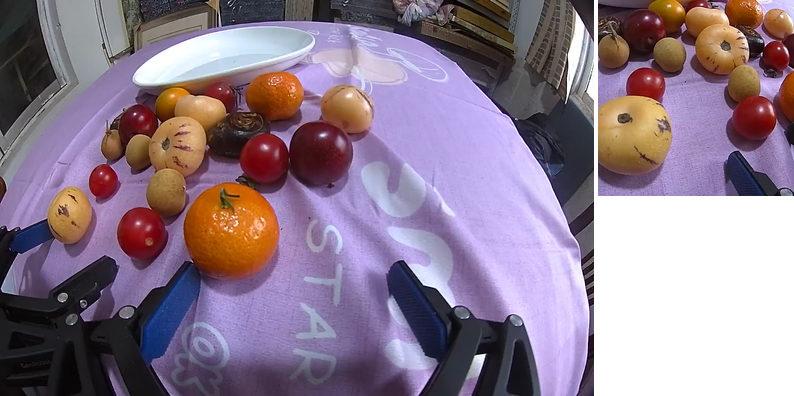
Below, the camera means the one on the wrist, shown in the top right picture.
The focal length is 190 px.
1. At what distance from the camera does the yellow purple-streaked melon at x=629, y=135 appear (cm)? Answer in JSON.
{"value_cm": 8.0}
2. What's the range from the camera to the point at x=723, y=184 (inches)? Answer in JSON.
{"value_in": 4.3}
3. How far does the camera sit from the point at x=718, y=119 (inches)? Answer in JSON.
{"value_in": 5.5}
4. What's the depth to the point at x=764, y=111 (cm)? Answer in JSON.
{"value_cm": 11.8}
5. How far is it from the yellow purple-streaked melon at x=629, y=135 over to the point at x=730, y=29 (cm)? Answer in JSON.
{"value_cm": 12.0}
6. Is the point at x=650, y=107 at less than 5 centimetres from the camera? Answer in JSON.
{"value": false}
